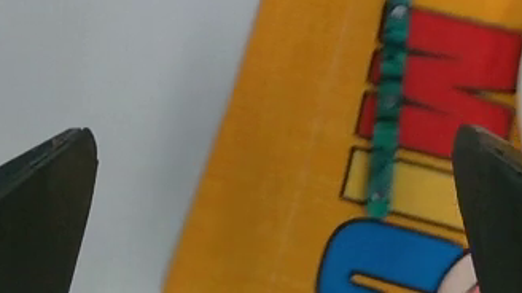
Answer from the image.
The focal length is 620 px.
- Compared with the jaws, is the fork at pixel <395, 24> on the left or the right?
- I'm going with right.
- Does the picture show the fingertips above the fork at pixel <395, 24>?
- No.
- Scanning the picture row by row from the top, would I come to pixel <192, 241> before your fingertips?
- No.
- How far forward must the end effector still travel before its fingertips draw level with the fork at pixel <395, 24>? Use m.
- 0.141 m along the approach axis.
